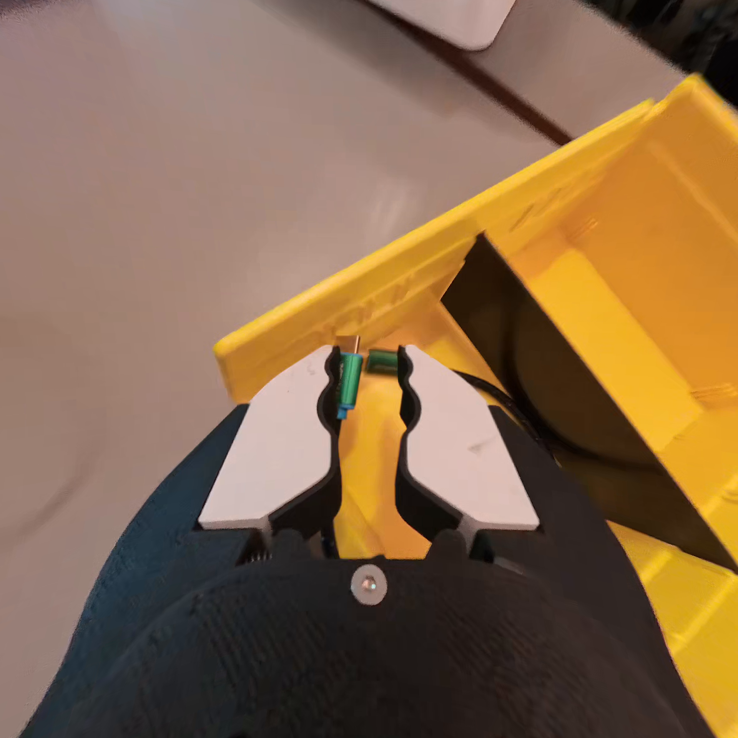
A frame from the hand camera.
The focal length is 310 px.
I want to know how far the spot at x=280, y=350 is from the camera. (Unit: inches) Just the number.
5.3
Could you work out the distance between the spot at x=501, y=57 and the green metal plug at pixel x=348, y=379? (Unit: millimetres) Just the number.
363
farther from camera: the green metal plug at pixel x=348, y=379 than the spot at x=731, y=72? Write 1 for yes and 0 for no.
0
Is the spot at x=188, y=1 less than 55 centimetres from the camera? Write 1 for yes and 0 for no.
1
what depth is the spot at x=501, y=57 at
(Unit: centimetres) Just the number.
29.4
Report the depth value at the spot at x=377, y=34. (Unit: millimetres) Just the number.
283
